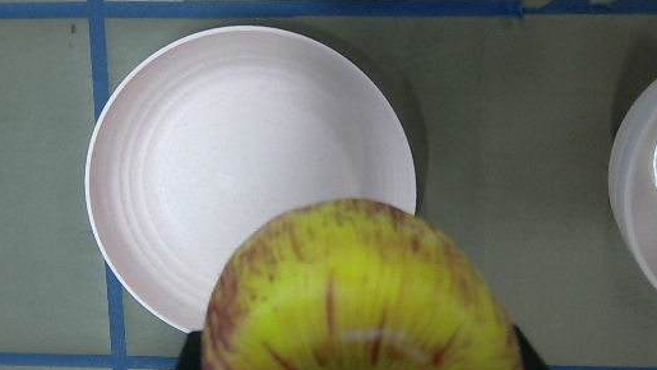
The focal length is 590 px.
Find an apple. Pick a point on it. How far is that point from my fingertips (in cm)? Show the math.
Where the fingertips would meet: pixel (350, 354), depth ≈ 16.0 cm
Apple: pixel (356, 332), depth ≈ 11.8 cm
Ahead = object depth - fingertip depth = 11.8 - 16.0 = -4.2 cm
Right of the fingertips ≈ -0.2 cm
Down from the fingertips ≈ -2.0 cm
Distance = √(ahead² + right² + down²) = √((-4.2)² + (-0.2)² + (-2.0)²) = 4.7 cm
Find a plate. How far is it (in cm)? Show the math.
Position in the image: (245, 124)
Edges: (95, 235), (373, 83)
Span in the image = √((373 - 95)² + (235 - 83)²) = 317 px
Actual span ≈ 19.3 cm
Distance = focal length × actual span / span in the image = 590 × 19.3 / 317 = 35.9 cm
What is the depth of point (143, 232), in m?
0.382
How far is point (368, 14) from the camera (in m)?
0.356
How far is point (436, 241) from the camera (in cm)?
13.4
